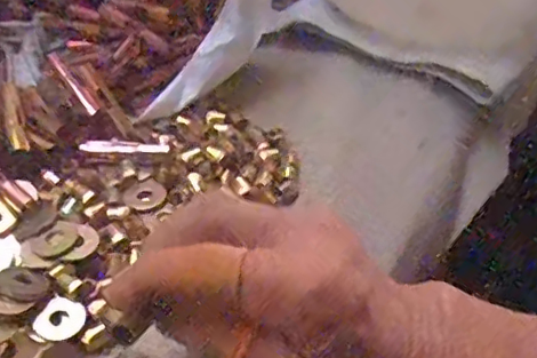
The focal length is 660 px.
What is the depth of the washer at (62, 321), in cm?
28.1
